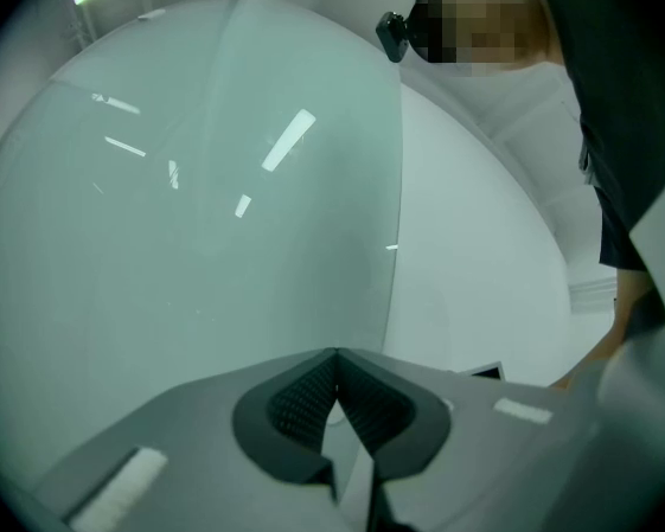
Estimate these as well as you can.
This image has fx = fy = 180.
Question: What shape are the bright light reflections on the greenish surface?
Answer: Mostly long, thin strips

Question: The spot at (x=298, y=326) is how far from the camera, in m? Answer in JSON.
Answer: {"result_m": 0.323}

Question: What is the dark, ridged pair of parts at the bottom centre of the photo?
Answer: The gripper's jaws

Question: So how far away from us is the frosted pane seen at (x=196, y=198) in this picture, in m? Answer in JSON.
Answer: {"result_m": 0.313}

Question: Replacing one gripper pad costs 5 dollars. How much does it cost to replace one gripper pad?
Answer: 5 dollars

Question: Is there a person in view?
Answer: Yes, part of a person can be seen on the right side.

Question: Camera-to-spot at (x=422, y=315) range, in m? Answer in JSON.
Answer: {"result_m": 0.396}

